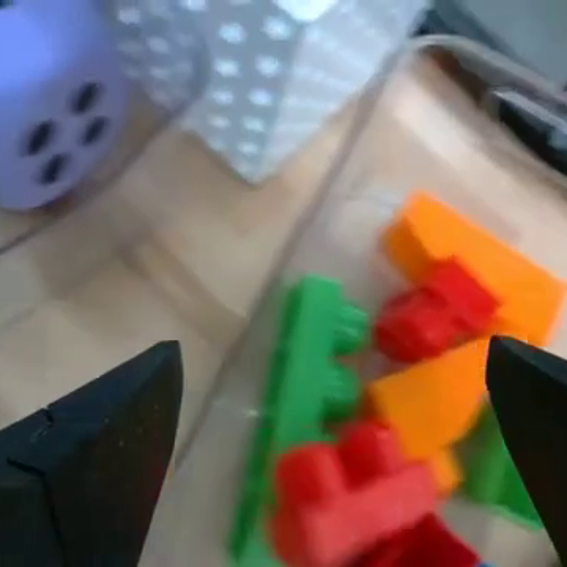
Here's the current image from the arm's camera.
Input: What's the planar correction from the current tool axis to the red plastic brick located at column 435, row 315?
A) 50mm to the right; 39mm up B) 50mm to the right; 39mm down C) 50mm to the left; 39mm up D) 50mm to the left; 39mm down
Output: B
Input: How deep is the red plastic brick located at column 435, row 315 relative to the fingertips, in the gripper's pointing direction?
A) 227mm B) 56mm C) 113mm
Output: C
